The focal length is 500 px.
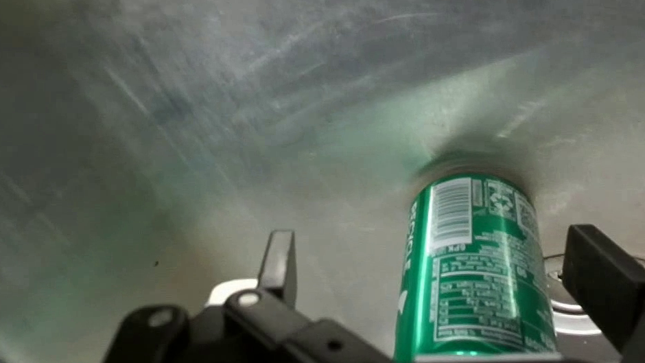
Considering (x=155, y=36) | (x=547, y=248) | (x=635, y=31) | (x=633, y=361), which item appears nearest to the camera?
(x=633, y=361)

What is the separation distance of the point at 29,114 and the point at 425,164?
0.15m

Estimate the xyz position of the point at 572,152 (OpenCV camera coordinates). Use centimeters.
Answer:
(10.0, -1.1, 19.8)

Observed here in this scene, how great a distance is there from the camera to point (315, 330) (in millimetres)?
96

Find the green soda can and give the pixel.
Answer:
[475,278]

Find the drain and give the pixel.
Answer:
(568,305)

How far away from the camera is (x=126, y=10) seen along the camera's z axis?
182mm

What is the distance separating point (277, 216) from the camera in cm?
24.3

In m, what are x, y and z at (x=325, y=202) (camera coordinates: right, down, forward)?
(0.002, 0.010, 0.236)

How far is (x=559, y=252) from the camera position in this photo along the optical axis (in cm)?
22.8

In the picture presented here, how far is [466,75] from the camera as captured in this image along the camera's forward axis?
7.25 inches

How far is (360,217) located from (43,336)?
136 mm

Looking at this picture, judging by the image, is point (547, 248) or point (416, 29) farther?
point (547, 248)

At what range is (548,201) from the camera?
215 mm

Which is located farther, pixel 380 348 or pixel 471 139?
pixel 380 348

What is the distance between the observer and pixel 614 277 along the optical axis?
0.423 ft

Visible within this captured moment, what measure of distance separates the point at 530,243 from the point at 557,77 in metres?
0.06

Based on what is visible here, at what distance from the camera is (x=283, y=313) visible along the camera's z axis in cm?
10.7

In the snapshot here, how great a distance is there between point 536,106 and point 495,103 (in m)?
0.01
